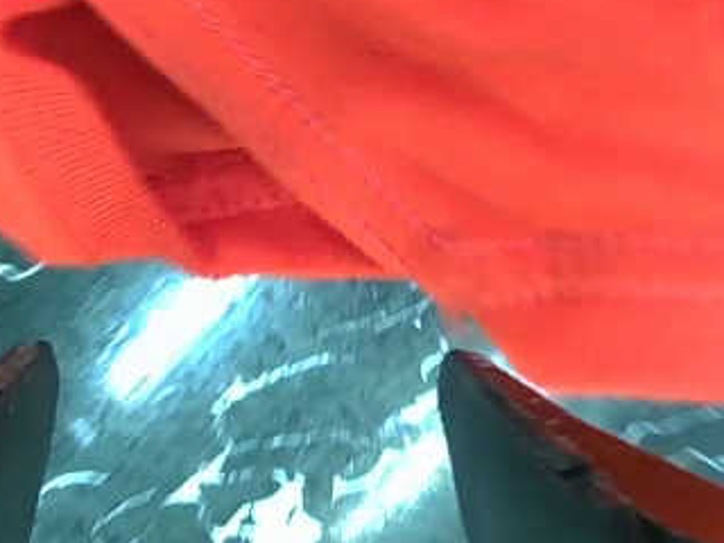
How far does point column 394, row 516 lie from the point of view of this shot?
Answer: 19.8 centimeters
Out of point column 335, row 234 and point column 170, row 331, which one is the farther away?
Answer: point column 170, row 331
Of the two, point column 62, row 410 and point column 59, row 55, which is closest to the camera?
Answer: point column 59, row 55
